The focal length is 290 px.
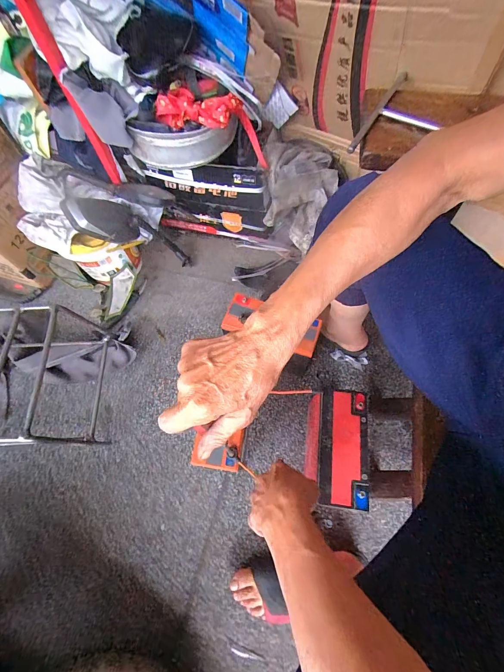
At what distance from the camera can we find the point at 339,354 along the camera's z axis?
27.52 inches

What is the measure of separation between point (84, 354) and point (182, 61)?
0.662 m

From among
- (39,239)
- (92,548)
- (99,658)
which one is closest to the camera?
(99,658)

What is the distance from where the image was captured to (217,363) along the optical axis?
0.251m

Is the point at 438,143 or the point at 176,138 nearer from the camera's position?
the point at 438,143

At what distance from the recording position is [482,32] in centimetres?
37.9

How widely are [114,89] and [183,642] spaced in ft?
3.351

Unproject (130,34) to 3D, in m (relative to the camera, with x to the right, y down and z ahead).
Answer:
(-0.242, -0.599, 0.585)

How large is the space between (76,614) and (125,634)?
10.3cm

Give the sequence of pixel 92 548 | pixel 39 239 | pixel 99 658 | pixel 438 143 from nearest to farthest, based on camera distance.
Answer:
pixel 438 143 → pixel 99 658 → pixel 92 548 → pixel 39 239

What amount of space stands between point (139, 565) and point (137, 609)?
0.204 ft

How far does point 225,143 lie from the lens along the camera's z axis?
643 millimetres

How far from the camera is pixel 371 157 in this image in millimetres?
408

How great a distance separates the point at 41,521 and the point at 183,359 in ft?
2.079

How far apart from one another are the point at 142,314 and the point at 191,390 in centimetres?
59.4

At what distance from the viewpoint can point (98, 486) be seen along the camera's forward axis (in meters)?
0.626

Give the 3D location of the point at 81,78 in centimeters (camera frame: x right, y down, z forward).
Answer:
(-30.7, -46.3, 53.1)

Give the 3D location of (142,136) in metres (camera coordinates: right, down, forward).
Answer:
(-0.222, -0.404, 0.597)

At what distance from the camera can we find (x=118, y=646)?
49.7cm

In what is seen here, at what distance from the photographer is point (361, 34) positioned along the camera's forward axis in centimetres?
43.8

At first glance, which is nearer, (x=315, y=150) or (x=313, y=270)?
(x=313, y=270)

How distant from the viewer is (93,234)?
0.636 m

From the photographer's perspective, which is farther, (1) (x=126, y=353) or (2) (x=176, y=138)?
(1) (x=126, y=353)
